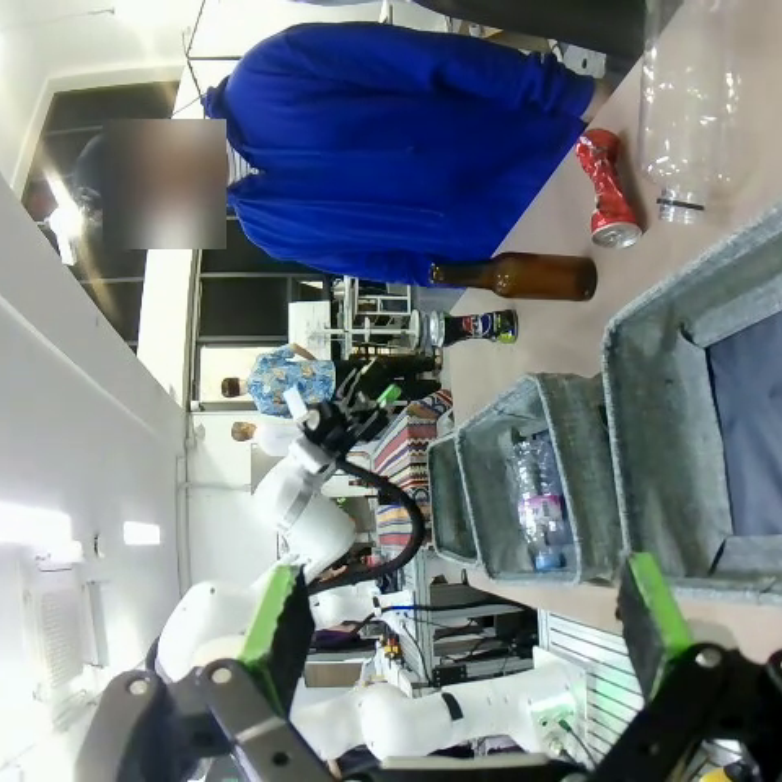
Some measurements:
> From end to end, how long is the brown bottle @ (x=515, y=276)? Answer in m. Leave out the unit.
0.194
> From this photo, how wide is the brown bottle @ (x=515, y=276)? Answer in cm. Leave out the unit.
5.2
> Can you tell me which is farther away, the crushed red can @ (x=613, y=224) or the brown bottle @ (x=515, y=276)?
brown bottle
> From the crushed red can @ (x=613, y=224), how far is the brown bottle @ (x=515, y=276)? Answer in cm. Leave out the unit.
13.1
